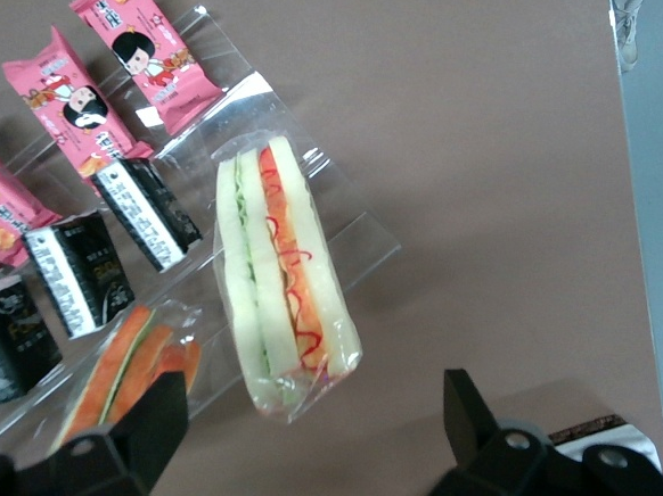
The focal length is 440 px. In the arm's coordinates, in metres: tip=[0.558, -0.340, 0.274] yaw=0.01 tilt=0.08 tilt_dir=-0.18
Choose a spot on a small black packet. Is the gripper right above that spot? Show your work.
Small black packet: at (145, 206)
Where the gripper would land: (318, 334)
Gap right in the picture ≈ -0.107 m
Gap up in the picture ≈ 0.049 m
Picture right, in the arm's axes = (cos(yaw), sin(yaw)) = (cos(0.01), sin(0.01)) = (1.000, 0.010)
Picture up, in the arm's axes = (-sin(yaw), cos(yaw)) = (-0.010, 1.000)
Move = gap right · picture right + gap up · picture up = -0.107 · (1.000, 0.010) + 0.049 · (-0.010, 1.000) = (-0.107, 0.048) m
Goal = tip + move = (0.558, -0.340) + (-0.107, 0.048) = (0.451, -0.292) m
Length of the move = √((-0.107)² + 0.048²) = 0.117 m
Lined up (within 0.02 m)? 0.117 ≥ 0.02, so no
